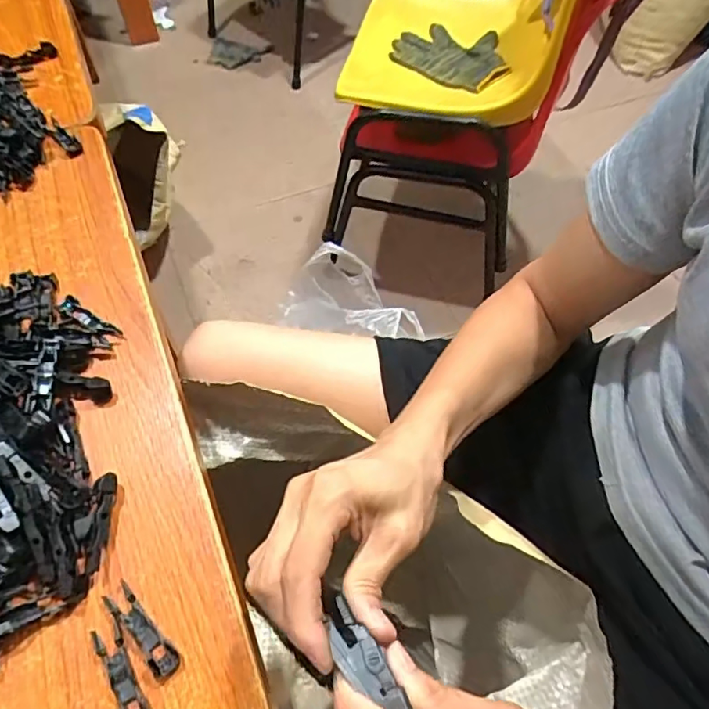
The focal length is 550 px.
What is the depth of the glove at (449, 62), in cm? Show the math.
Endpoints: (388, 54), (509, 68)
True size ≈ 21.5 cm
Size in pixels = √((509 − 388)² + (68 − 54)²) = 122 px
Depth = focal length × true size ÷ size in pixels = 550 × 21.5 ÷ 122 = 96.9 cm
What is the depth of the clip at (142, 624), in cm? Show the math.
Endpoints: (121, 583), (179, 667)
True size ≈ 5.5 cm
Size in pixels = √((179 − 121)² + (667 − 583)²) = 102 px
Depth = focal length × true size ÷ size in pixels = 550 × 5.5 ÷ 102 = 29.7 cm
